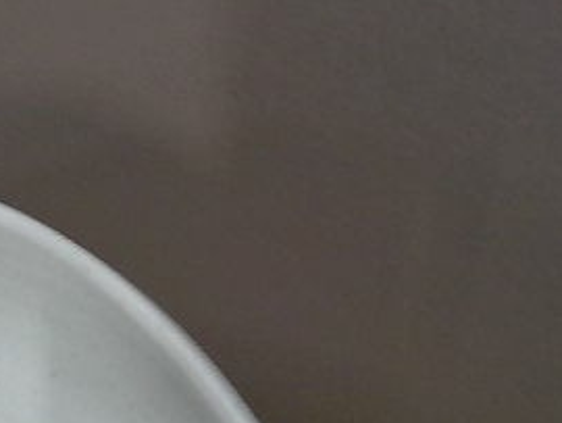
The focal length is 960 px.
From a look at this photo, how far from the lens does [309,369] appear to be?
0.192 metres

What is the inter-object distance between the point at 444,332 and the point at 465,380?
0.033 feet

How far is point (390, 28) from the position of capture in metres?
0.189

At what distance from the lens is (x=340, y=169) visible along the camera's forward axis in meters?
0.191

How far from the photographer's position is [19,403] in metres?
0.195

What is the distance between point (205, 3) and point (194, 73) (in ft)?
0.047

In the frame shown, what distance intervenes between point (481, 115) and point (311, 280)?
0.151 ft

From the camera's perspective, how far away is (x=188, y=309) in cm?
19.9

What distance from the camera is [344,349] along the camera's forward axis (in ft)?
0.625

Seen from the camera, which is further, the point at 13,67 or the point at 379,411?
the point at 13,67

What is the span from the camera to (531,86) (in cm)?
18.1

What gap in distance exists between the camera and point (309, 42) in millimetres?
193

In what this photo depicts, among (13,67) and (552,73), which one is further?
(13,67)

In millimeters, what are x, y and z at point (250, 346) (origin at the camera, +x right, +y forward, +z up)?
(-6, 195, -28)

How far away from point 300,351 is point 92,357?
4.2 centimetres

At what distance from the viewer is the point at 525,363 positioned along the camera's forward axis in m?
0.181

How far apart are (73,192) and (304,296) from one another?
0.055 metres

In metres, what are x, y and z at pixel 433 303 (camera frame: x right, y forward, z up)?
(0.030, 0.186, -0.018)

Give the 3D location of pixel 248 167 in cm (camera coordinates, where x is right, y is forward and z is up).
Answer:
(-0.7, 19.6, 0.9)
